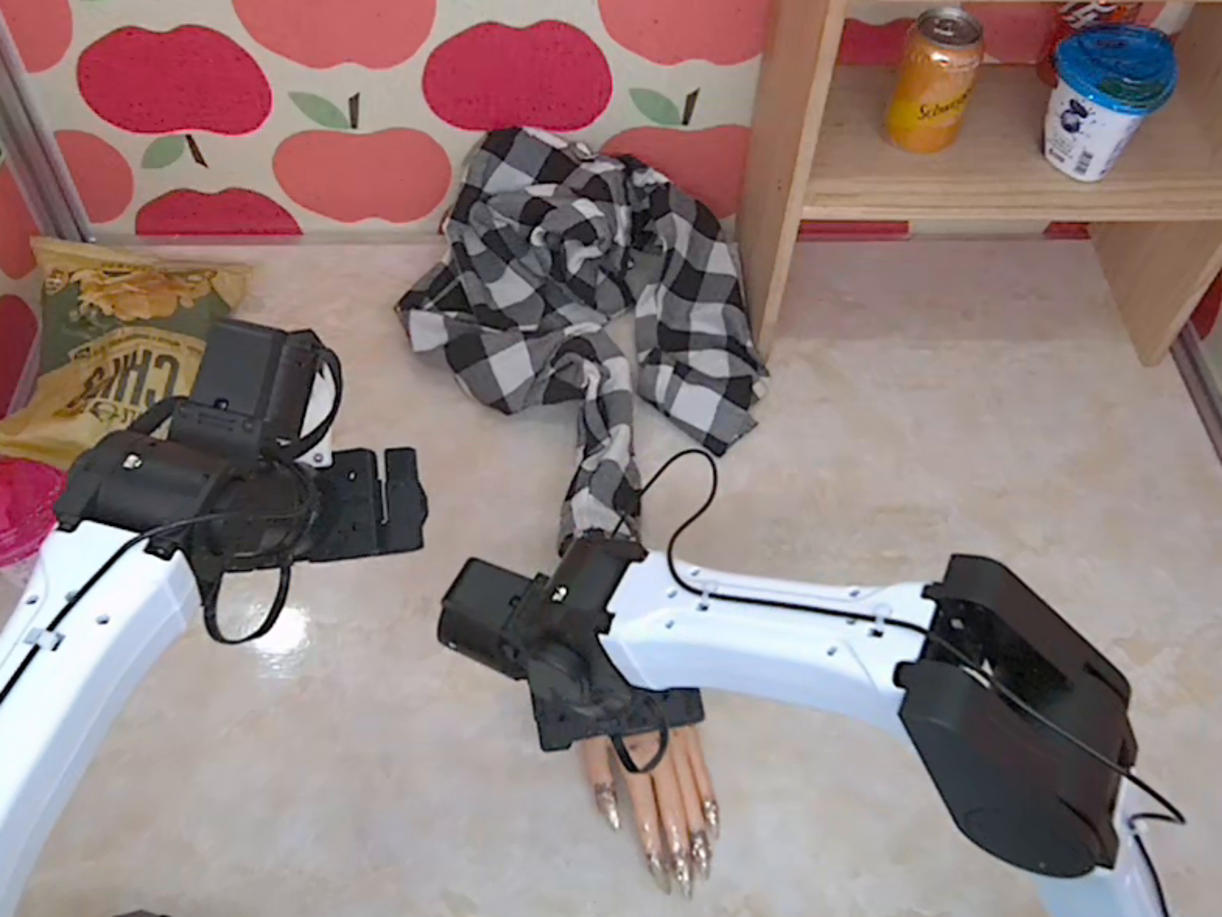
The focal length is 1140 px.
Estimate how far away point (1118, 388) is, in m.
1.129
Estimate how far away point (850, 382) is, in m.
1.127
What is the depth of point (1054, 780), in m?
0.502
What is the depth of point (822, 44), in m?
0.839
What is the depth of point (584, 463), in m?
1.016
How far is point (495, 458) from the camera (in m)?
1.072
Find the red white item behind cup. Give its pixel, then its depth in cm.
(1168, 16), 106.0 cm
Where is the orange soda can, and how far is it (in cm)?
(937, 59), 93.3 cm
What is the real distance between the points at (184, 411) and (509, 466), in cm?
49.4
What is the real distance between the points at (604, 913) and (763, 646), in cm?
36.2
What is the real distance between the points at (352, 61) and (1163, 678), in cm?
90.0
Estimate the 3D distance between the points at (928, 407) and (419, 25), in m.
0.612
